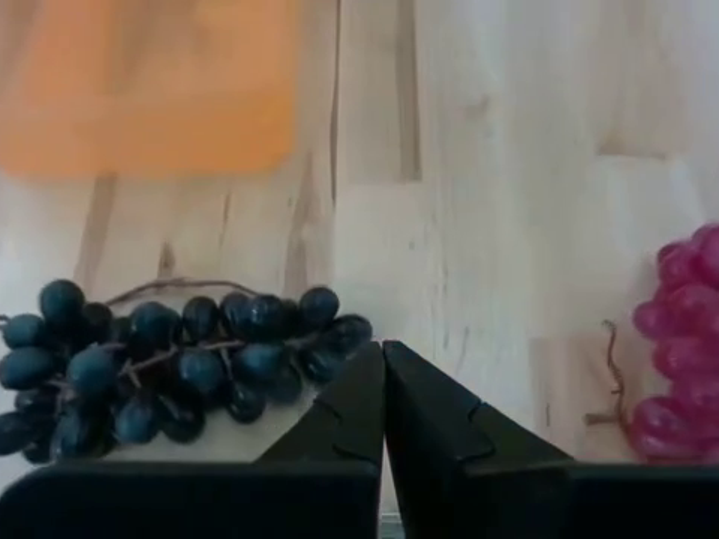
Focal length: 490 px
How far is the spot at (x=387, y=134) from where the picture was taken? Reply in plain English.
Answer: Relative to the camera, the spot at (x=387, y=134) sits at a depth of 25.9 cm.
Which is further off, the spot at (x=155, y=372) or the spot at (x=640, y=219)? Reply in plain English.
Answer: Comparing the spot at (x=640, y=219) and the spot at (x=155, y=372), the more distant object is the spot at (x=640, y=219).
How far does the camera sit from the spot at (x=137, y=313)? Reply in plain English.
Answer: From the viewpoint of this photo, the spot at (x=137, y=313) is 19.2 cm away.
Depth reading at the spot at (x=429, y=105)? Reply in plain English.
Answer: Looking through the camera, the spot at (x=429, y=105) is about 26.4 cm away.
How far away from the viewer does the spot at (x=273, y=98) sit? Reply in plain English.
Answer: The spot at (x=273, y=98) lies at roughly 20.5 cm from the camera.
How far is the spot at (x=276, y=274) from the spot at (x=273, y=98)? Reply in plain English.
Answer: The actual distance between the spot at (x=276, y=274) and the spot at (x=273, y=98) is close to 8.1 cm.
How far away does the spot at (x=276, y=274) sit from the point where this was shot? Reply in plain English.
Answer: The depth at the spot at (x=276, y=274) is 23.4 cm.
how far away is the spot at (x=137, y=313) from the spot at (x=429, y=105)
Reply in plain English.
Answer: In the real scene, the spot at (x=429, y=105) and the spot at (x=137, y=313) are separated by 18.1 cm, point to point.
